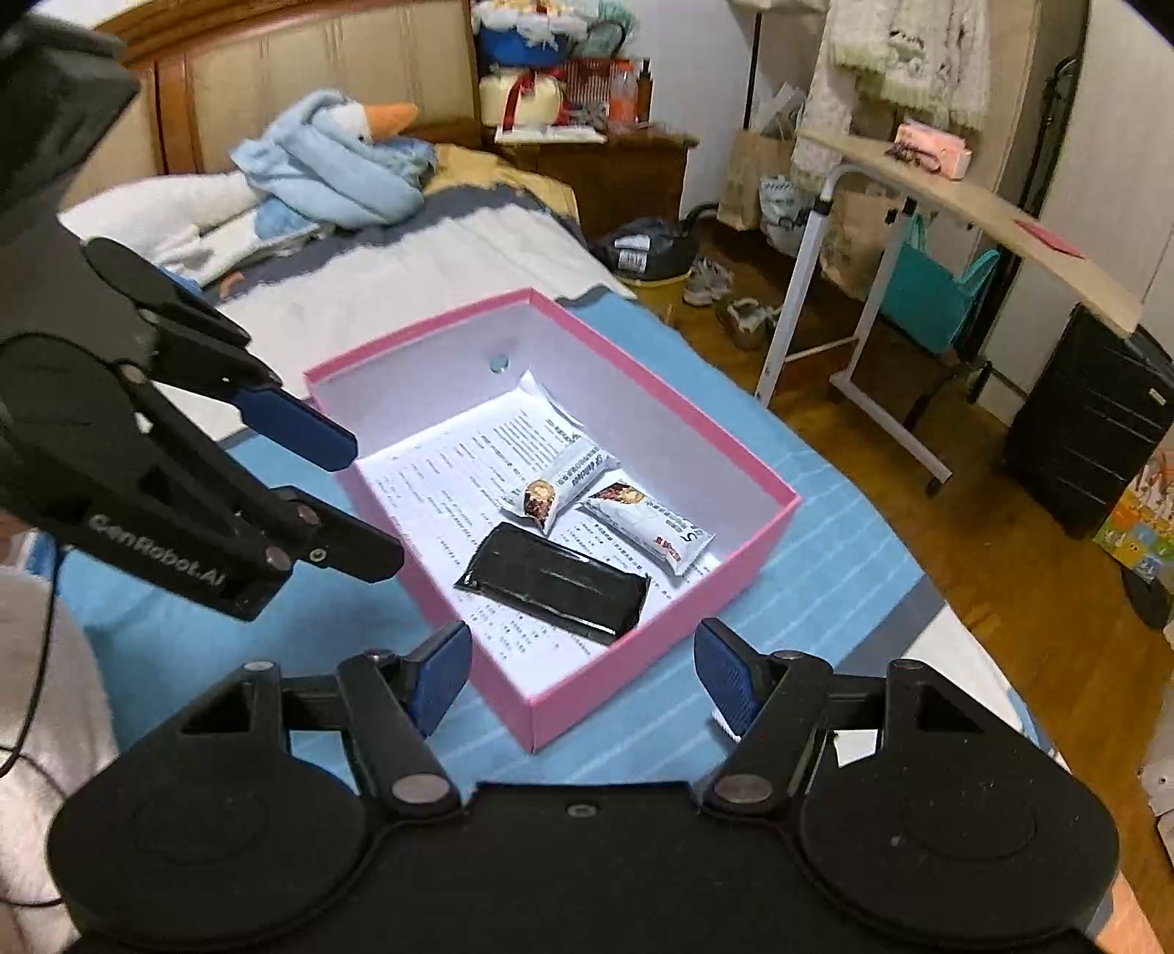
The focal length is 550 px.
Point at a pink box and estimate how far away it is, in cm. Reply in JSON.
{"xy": [413, 379], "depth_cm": 43.3}
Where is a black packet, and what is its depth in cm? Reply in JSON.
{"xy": [572, 591], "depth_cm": 38.0}
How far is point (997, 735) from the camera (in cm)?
5.5
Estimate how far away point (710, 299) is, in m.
1.472
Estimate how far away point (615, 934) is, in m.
0.036
